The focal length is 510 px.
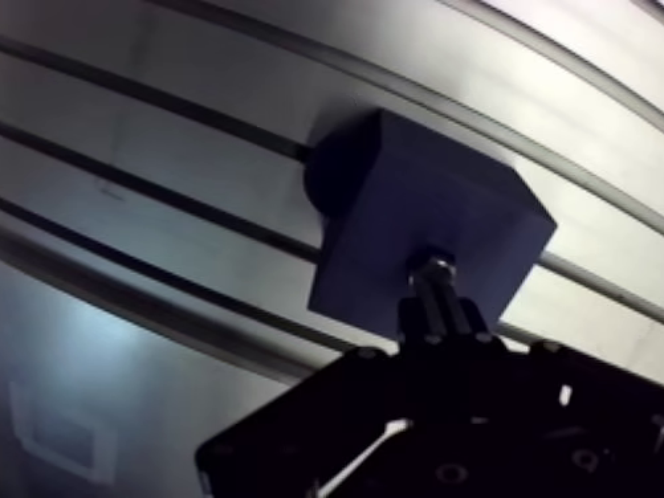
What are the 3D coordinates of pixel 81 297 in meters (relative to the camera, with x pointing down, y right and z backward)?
(0.029, -0.154, -0.285)

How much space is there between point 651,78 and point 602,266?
110mm

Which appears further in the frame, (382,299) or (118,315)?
(118,315)

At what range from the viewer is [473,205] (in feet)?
0.59

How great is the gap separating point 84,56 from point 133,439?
0.874 feet

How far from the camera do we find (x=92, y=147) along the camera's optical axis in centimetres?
25.4

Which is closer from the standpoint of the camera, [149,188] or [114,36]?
[114,36]

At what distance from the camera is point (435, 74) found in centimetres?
22.5

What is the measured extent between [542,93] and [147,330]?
0.26m

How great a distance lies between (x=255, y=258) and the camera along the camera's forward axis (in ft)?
0.91

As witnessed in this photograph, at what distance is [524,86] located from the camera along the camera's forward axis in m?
0.22

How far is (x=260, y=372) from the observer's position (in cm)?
29.7

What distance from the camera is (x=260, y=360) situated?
0.30 metres

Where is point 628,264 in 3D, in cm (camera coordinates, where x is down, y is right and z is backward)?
(0.9, 17.2, -25.9)

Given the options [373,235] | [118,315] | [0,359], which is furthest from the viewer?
[0,359]

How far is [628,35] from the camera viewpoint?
0.20m

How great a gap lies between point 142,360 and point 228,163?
14.1cm

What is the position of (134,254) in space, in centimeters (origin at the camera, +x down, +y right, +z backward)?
(0.3, -11.5, -28.2)

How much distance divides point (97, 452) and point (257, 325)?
0.639 feet

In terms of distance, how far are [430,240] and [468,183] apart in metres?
0.03

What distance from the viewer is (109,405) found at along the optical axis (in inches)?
12.83

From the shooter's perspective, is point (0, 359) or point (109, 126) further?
point (0, 359)

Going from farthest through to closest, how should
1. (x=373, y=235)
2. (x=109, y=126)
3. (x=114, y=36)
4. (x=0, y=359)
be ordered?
(x=0, y=359) → (x=109, y=126) → (x=114, y=36) → (x=373, y=235)
